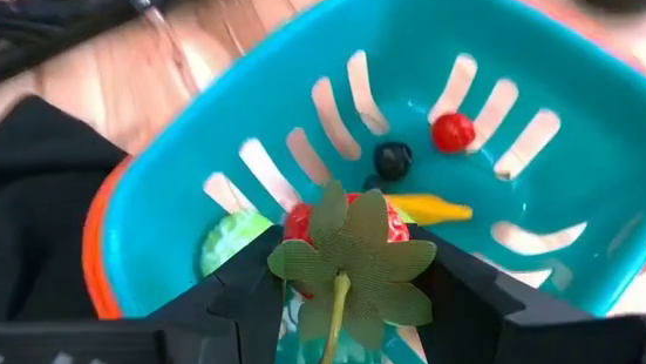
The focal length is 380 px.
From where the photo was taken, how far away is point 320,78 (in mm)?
209

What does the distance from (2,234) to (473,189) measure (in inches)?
11.53

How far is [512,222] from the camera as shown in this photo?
0.225 m

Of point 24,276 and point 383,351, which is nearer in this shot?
point 383,351

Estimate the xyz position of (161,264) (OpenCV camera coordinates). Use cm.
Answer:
(-7.7, 3.9, 17.9)

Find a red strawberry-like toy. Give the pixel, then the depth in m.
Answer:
[305,224], 0.090 m

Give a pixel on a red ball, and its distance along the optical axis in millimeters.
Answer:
(454,130), 233 millimeters

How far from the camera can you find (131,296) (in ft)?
0.492

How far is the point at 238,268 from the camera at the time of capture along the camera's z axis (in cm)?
7.7

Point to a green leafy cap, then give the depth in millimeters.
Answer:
[358, 251], 84 millimeters

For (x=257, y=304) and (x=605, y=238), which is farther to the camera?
(x=605, y=238)

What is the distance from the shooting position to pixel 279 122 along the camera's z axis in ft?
0.691

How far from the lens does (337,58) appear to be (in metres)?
0.206

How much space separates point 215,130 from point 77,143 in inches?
5.31

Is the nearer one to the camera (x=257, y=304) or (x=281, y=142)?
(x=257, y=304)

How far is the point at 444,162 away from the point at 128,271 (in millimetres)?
188

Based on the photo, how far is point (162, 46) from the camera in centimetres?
31.6

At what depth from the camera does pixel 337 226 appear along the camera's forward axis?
8.4 cm

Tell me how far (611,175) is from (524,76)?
0.064 m

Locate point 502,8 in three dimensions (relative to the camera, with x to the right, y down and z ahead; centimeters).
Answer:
(8.6, -8.3, 18.2)
